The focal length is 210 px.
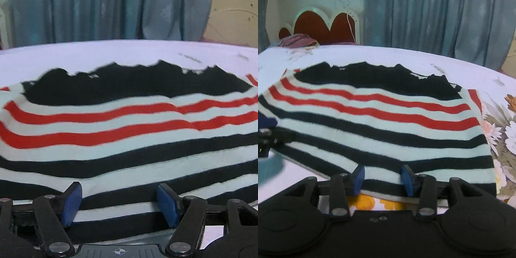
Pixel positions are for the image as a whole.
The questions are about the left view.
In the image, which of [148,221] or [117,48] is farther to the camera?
[117,48]

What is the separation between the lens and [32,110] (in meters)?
0.214

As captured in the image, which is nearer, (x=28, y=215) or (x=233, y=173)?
(x=28, y=215)

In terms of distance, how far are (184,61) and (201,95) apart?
116 millimetres

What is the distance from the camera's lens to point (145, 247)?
0.060 m

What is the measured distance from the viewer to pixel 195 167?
169mm

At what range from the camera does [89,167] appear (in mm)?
161

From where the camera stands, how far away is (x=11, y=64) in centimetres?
33.1

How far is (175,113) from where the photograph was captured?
9.19 inches

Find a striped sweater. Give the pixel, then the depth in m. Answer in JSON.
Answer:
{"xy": [134, 141], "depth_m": 0.194}

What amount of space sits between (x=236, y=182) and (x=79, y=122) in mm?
163

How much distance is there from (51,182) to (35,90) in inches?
5.75

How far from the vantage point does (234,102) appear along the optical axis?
266mm

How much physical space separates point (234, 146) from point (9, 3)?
5.082ft

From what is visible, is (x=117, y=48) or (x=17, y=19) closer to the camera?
(x=117, y=48)

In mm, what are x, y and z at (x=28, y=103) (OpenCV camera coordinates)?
(-118, -30, 221)

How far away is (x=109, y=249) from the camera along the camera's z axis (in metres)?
0.059

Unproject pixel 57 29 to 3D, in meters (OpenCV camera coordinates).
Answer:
(-0.487, -0.690, 1.248)
